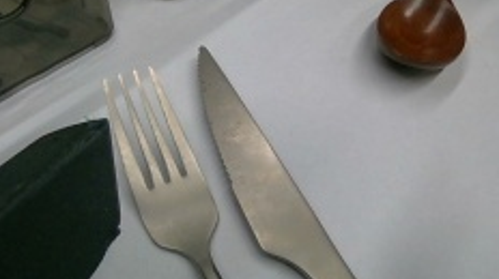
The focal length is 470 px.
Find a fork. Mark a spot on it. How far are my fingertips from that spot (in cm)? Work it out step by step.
Where the fingertips would meet: pixel (341, 136), depth ~ 11.4 cm
Fork: pixel (173, 196), depth ~ 15.9 cm
Ahead = object depth - fingertip depth = 15.9 - 11.4 = 4.5 cm
Right of the fingertips ~ -5.3 cm
Down from the fingertips ~ 2.4 cm
Distance = sqrt(ahead**2 + right**2 + down**2) = sqrt(4.5**2 + (-5.3)**2 + 2.4**2) = 7.4 cm
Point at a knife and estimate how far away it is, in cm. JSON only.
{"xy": [293, 239], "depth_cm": 15.0}
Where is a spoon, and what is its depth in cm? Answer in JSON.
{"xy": [420, 22], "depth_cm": 21.5}
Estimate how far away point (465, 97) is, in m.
0.208
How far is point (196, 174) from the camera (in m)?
0.165
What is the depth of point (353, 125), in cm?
19.0
